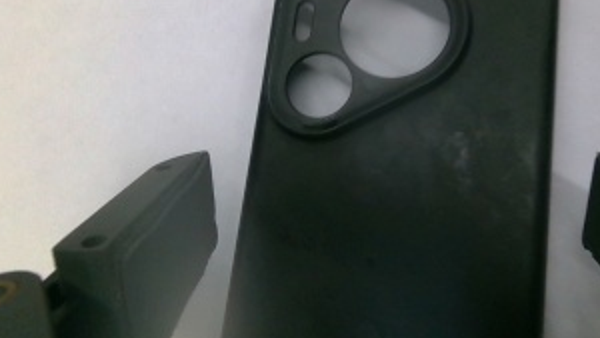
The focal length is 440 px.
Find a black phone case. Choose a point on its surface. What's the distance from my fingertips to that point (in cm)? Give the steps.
Where the fingertips would meet: pixel (393, 169), depth ≈ 11.2 cm
Black phone case: pixel (387, 281), depth ≈ 10.7 cm
Ahead = object depth − fingertip depth = 10.7 − 11.2 = -0.5 cm
Right of the fingertips ≈ -0.2 cm
Down from the fingertips ≈ 2.7 cm
Total distance = √(ahead² + right² + down²) = √((-0.5)² + (-0.2)² + 2.7²) = 2.8 cm
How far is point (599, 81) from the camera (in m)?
0.12
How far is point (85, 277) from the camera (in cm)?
6.0
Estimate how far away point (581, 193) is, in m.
0.11
